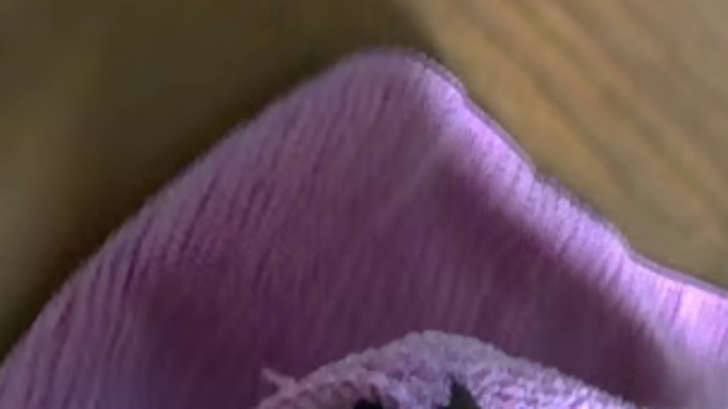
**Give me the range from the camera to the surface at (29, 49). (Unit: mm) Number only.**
147

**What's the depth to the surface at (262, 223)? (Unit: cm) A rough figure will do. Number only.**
18

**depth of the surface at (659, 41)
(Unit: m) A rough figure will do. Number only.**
0.27

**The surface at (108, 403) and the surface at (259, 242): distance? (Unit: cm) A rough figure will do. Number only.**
5

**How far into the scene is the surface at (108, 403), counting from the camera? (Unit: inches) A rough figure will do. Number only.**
6

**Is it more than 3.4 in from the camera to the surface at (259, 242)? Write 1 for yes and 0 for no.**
1

